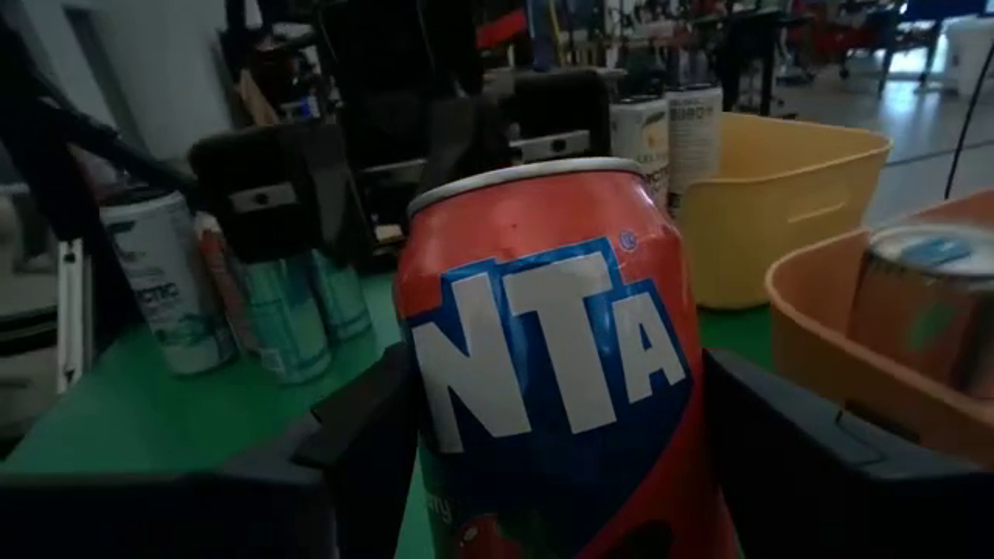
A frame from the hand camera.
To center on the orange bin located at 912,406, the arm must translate right.
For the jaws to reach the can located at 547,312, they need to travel 0.1 inches to the left, 0.9 inches up and 0.8 inches back.
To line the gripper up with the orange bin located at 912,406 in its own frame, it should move 4.5 inches to the right and 1.3 inches down.
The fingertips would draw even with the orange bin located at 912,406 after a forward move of 1.3 inches.
